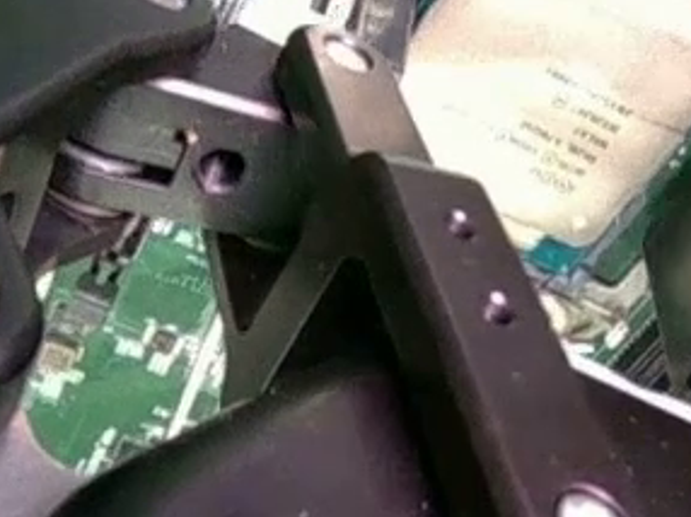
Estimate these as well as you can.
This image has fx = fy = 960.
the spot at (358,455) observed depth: 3 inches
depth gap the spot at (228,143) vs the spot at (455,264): 1 inch
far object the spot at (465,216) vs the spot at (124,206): the spot at (124,206)
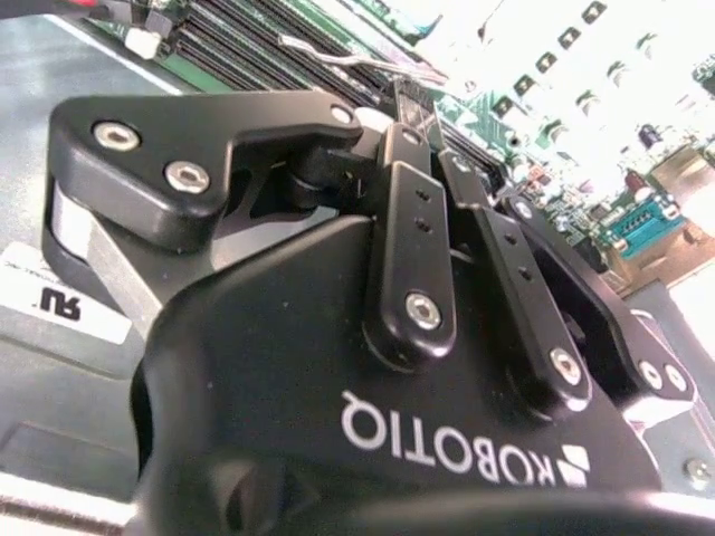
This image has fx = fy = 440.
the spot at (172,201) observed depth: 3 inches
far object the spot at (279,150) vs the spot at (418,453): the spot at (279,150)
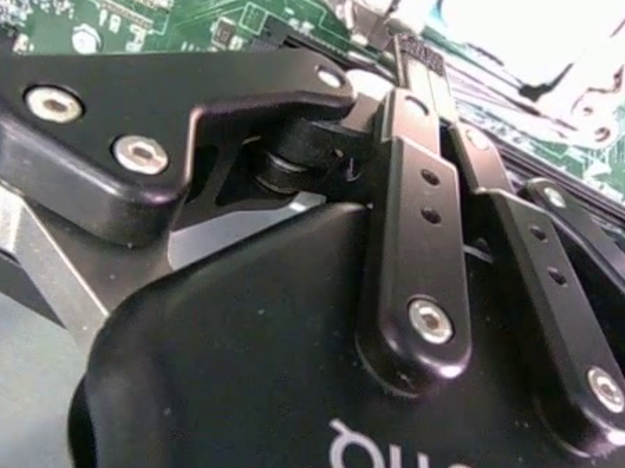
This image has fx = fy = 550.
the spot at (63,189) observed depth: 3 inches
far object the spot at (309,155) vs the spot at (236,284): the spot at (309,155)
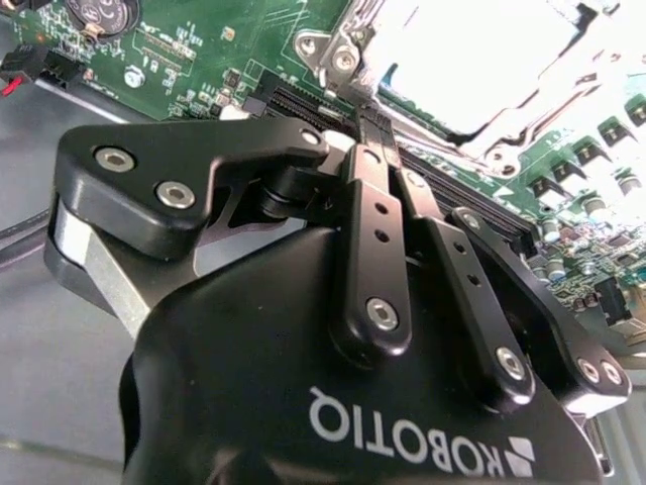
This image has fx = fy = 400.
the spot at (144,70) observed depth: 6 inches
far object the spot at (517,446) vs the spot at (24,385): the spot at (24,385)
